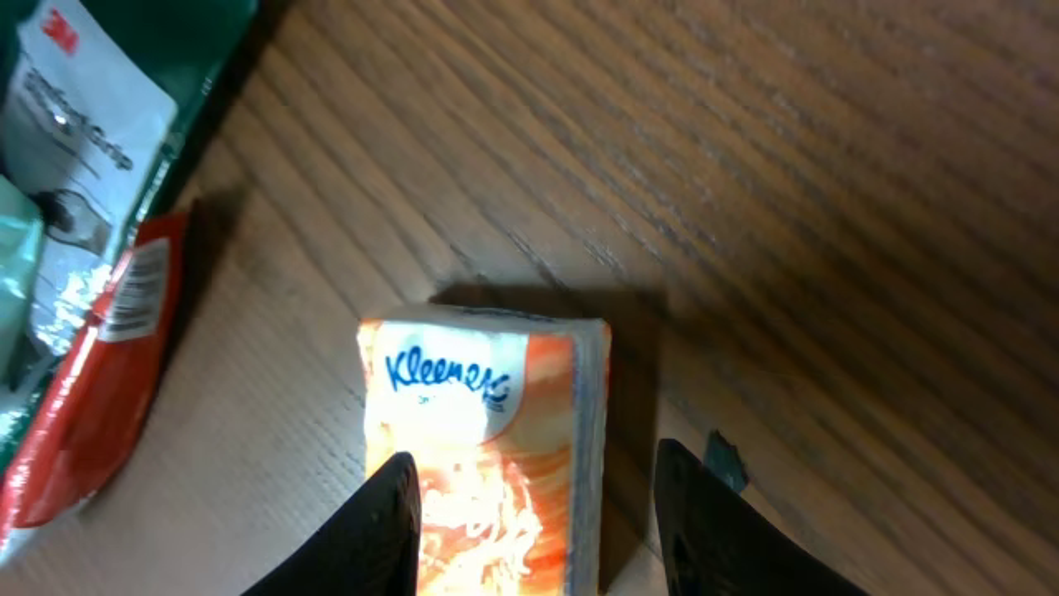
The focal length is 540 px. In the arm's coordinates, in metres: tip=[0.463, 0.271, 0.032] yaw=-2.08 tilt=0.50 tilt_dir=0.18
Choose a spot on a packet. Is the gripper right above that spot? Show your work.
Packet: pixel (487, 378)
Going straight down, the gripper lands at: (541, 471)
Gap right in the image ≈ -0.011 m
Gap up in the image ≈ 0.018 m
Image right, in the arm's axes = (cos(yaw), sin(yaw)) = (cos(-2.08), sin(-2.08)) = (-0.487, -0.873)
Image up, in the arm's axes = (-sin(yaw), cos(yaw)) = (0.873, -0.487)
Move = gap right × image right + gap up × image up = -0.011 × (-0.487, -0.873) + 0.018 × (0.873, -0.487) = (0.021, 0.001) m
Target = tip + move = (0.463, 0.271) + (0.021, 0.001) = (0.484, 0.272) m
Length of the move = √(0.021² + 0.001²) = 0.021 m
Lined up (within 0.02 m)? 0.021 ≥ 0.02, so no
